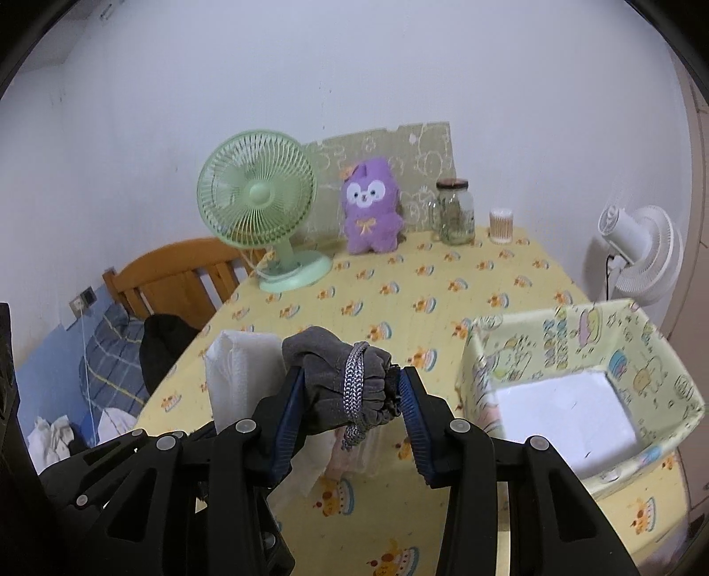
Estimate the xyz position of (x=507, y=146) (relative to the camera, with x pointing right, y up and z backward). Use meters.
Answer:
(0.387, 0.395, -0.515)

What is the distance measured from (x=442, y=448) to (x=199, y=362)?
1.469 feet

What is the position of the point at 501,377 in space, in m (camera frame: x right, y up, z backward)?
(0.143, -0.069, -0.228)

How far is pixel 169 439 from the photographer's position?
6.5cm

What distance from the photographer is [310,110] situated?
54.6cm

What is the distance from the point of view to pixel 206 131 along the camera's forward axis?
23.19 inches

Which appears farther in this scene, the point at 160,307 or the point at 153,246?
the point at 160,307

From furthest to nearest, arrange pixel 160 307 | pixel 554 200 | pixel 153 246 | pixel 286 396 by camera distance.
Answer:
1. pixel 160 307
2. pixel 153 246
3. pixel 554 200
4. pixel 286 396

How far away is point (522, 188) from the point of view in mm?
565

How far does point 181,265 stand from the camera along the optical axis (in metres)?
0.83

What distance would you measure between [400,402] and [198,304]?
101.0 centimetres

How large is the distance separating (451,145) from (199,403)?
733 mm

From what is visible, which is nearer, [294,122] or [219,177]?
[219,177]

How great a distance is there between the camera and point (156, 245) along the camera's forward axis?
2.708ft

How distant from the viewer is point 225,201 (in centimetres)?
40.6

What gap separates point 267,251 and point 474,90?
28.85 inches

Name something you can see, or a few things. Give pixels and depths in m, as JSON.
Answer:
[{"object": "purple plush", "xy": [370, 208], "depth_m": 0.574}, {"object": "jar", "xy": [454, 213], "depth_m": 0.534}, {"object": "yellow fabric bin", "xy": [576, 354], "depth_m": 0.200}, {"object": "green fan", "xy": [262, 208], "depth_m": 0.423}]

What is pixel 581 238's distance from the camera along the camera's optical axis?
1.928 ft
